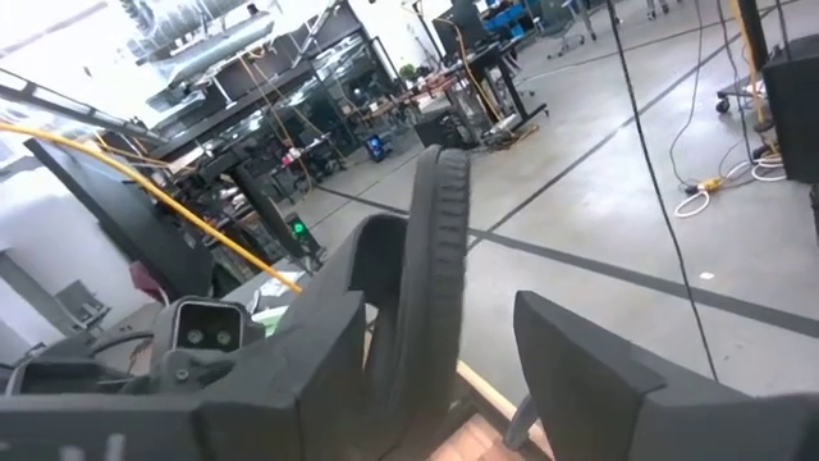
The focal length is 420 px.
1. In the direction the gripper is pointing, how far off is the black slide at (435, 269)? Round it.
2 cm
